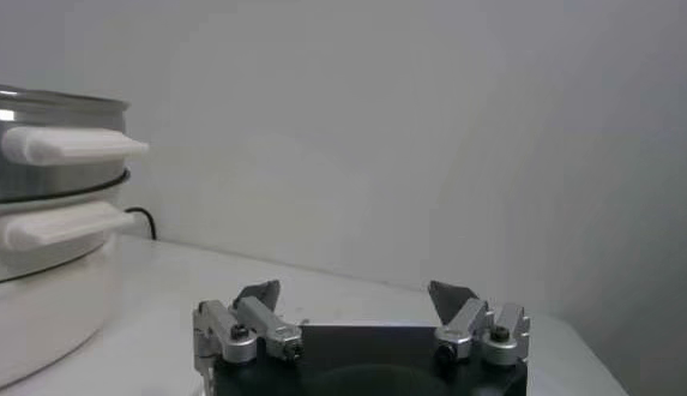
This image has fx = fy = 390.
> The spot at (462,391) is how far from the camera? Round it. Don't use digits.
thirteen centimetres
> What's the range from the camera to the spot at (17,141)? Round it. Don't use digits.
twenty-four centimetres
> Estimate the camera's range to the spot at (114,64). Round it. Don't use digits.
sixty-one centimetres
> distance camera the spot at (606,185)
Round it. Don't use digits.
fifty-one centimetres
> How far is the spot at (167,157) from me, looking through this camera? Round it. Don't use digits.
sixty-two centimetres
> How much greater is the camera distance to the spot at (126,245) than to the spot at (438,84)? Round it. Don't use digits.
eight centimetres
